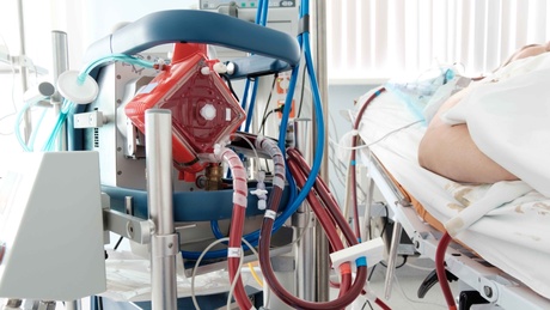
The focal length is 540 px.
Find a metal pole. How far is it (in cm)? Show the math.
Position in the image: (304, 224)
Endpoints: (301, 119), (306, 298)
Apparent size = sqrt((306 - 301)**2 + (298 - 119)**2) = 179 px
Real size ~ 32.6 cm
Distance = focal length * real size / apparent size = 540 * 32.6 / 179 = 98.3 cm
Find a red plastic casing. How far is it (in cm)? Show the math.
Position in the image: (189, 105)
Endpoints: (176, 44), (203, 168)
Apparent size = sqrt((203 - 176)**2 + (168 - 44)**2) = 127 px
Real size ~ 19.6 cm
Distance = focal length * real size / apparent size = 540 * 19.6 / 127 = 83.3 cm
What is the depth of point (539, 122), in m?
0.793
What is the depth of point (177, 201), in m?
0.765
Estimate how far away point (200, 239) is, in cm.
93.2
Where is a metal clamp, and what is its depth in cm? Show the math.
Position in the image: (128, 225)
Endpoints: (103, 216), (150, 235)
Apparent size = sqrt((150 - 103)**2 + (235 - 216)**2) = 51 px
Real size ~ 7.1 cm
Distance = focal length * real size / apparent size = 540 * 7.1 / 51 = 75.2 cm
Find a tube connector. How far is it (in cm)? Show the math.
Position in the image: (360, 254)
Endpoints: (331, 260), (383, 248)
Apparent size = sqrt((383 - 331)**2 + (260 - 248)**2) = 53 px
Real size ~ 7.6 cm
Distance = focal length * real size / apparent size = 540 * 7.6 / 53 = 77.4 cm
